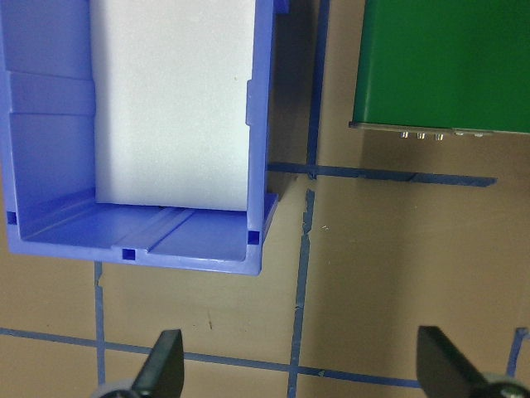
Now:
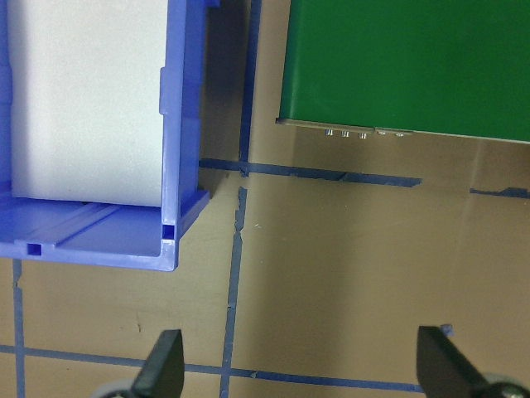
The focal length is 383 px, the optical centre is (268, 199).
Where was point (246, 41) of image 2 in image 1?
[314, 45]
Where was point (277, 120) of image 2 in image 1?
[351, 124]
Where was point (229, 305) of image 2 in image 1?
[297, 305]
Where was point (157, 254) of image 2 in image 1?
[243, 259]
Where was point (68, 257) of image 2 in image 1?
[160, 261]
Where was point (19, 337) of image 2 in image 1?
[100, 332]
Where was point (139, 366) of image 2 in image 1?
[210, 362]
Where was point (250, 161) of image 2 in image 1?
[318, 163]
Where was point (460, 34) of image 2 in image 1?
out of view
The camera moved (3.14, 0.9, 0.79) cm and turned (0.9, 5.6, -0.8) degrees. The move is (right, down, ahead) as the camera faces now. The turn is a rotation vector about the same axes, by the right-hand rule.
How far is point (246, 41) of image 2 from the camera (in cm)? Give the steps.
In image 1: (314, 45)
Lens distortion: small
Without the rotation = (314, 45) rotated by (-0.9, -5.6, 0.8) degrees = (278, 53)
Shift in x = 278 - 246 = 32 px
Pixels from centre = 278 - 268 = 10 px
Depth = (focal length * move right - pixels from centre * move ahead) / shift = (383 * 3.14 - 10 * 0.79) / 32 = (1202.62 - 7.9) / 32 = 1194.72 / 32 = 37.3 cm
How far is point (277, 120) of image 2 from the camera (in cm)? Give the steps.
In image 1: (351, 124)
Lens distortion: small
Without the rotation = (351, 124) rotated by (-0.9, -5.6, 0.8) degrees = (313, 132)
Shift in x = 313 - 277 = 36 px
Pixels from centre = 313 - 268 = 45 px
Depth = (focal length * move right - pixels from centre * move ahead) / shift = (383 * 3.14 - 45 * 0.79) / 36 = (1202.62 - 35.55) / 36 = 1167.07 / 36 = 32.4 cm
